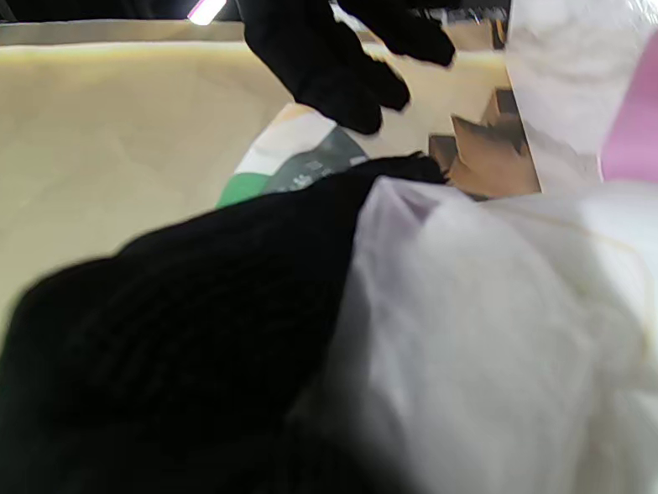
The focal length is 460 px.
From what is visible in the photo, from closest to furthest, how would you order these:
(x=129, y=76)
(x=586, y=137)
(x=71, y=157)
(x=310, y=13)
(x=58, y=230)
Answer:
1. (x=310, y=13)
2. (x=586, y=137)
3. (x=58, y=230)
4. (x=71, y=157)
5. (x=129, y=76)

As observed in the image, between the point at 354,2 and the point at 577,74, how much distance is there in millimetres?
417

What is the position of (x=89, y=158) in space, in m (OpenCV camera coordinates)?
(-0.373, -0.141, 0.787)

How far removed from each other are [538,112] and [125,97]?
2.420ft

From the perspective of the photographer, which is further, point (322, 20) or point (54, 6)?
point (54, 6)

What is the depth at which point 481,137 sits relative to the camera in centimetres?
75.2

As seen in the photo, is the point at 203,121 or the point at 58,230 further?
the point at 203,121

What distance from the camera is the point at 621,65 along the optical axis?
0.383 meters

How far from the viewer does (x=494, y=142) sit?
2.428 feet

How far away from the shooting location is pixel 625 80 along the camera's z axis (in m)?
0.375

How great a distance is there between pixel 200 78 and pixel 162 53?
0.497 ft

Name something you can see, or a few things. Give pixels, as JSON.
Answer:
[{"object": "pack", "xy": [578, 351]}]

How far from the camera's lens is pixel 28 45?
113.1 centimetres

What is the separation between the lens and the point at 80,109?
895 millimetres

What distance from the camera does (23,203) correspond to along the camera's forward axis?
0.723m

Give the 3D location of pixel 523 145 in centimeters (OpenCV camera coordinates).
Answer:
(32.9, -17.1, 73.2)

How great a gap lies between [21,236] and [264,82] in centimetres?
48.1

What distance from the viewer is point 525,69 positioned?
2.384 feet
